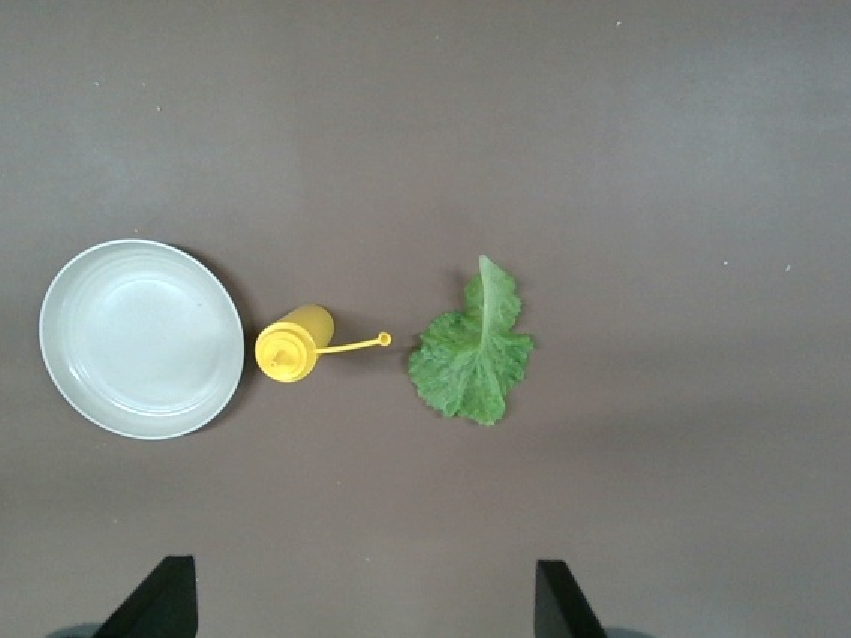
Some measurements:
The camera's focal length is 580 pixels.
Prompt: Tap the leaf at (474, 354) on its side farthest from the bottle at (295, 354). Does it scoot left or right as the camera sees it?
Response: left

Prompt: Suppose the frame gets spun around a half turn. Would the bottle at (295, 354) then be to the right or left of the leaf at (474, 354)?
Response: right

